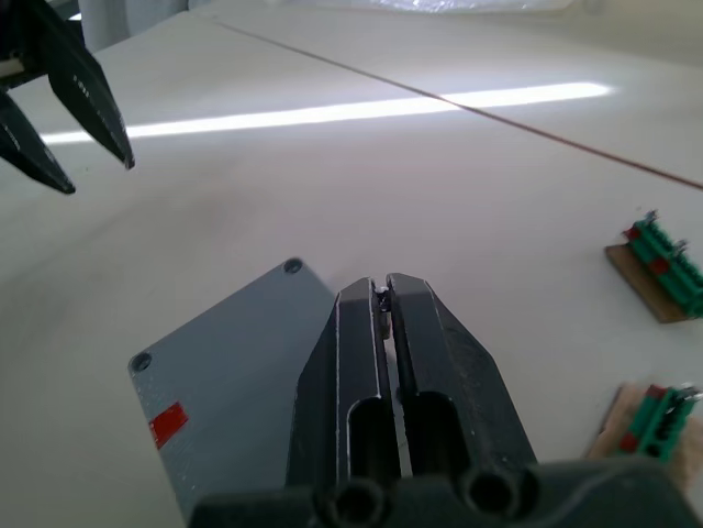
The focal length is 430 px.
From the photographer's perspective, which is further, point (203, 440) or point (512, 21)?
point (512, 21)

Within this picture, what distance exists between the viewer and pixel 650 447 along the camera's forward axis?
13.4 cm

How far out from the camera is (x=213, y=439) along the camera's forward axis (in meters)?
0.11

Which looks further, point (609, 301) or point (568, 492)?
point (609, 301)

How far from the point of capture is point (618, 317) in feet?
0.57

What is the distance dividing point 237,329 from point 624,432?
130 mm

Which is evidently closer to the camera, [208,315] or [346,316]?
[346,316]

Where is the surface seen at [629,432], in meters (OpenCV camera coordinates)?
(0.091, 0.056, 0.139)

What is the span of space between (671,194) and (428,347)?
0.21 meters

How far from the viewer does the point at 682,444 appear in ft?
0.45

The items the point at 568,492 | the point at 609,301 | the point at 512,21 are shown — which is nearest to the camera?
the point at 568,492

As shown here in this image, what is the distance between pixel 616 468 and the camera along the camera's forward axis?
0.05m

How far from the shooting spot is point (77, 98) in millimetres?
162

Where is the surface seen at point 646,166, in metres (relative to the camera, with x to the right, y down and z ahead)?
(0.160, -0.051, 0.231)

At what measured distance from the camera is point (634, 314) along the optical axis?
17.4 centimetres

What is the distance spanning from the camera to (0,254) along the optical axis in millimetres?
248

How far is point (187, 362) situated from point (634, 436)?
5.61 inches

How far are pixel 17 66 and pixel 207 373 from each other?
0.15 meters

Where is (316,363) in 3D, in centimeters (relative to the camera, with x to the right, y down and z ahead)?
(-0.6, 1.7, 7.3)

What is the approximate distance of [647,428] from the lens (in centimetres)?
13.7

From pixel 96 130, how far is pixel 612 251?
230 millimetres

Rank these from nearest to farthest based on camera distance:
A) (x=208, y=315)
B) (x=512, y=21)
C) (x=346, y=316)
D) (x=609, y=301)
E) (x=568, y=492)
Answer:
1. (x=568, y=492)
2. (x=346, y=316)
3. (x=208, y=315)
4. (x=609, y=301)
5. (x=512, y=21)
